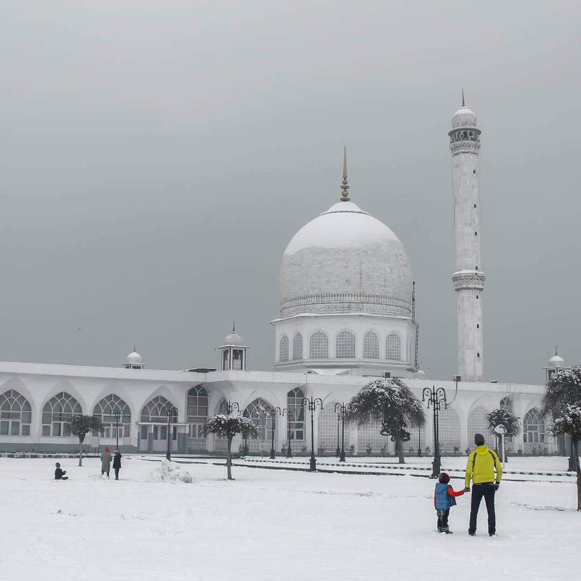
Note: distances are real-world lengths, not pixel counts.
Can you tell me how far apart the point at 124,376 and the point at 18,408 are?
24.5ft

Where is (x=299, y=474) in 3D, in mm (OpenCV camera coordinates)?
(370, 7798, 36719)

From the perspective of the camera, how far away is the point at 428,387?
6831 cm

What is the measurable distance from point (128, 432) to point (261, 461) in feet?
53.2

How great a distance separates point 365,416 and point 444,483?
39.0 meters

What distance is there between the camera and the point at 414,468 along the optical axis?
4172cm

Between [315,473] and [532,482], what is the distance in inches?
379

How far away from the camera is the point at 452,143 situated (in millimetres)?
72062

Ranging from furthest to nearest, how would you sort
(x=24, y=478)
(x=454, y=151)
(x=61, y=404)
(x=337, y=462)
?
1. (x=454, y=151)
2. (x=61, y=404)
3. (x=337, y=462)
4. (x=24, y=478)

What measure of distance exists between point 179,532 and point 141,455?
4469 centimetres

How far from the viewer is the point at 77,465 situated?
41.9 metres

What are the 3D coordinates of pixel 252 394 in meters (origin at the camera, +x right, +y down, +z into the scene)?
(-2.75, 7.53, 62.88)

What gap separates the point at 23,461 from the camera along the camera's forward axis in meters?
44.6

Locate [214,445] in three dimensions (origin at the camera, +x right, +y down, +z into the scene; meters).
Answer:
(-5.60, 11.37, 63.34)

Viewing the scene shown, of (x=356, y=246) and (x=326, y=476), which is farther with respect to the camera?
(x=356, y=246)

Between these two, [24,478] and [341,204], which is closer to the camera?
[24,478]

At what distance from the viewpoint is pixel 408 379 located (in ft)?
218

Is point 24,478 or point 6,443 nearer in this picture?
point 24,478

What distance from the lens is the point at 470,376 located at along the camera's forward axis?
70500 mm

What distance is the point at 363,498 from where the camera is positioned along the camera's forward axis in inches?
935

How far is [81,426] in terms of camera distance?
44969mm

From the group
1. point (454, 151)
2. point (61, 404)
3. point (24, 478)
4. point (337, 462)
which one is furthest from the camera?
point (454, 151)

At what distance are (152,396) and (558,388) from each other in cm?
2881
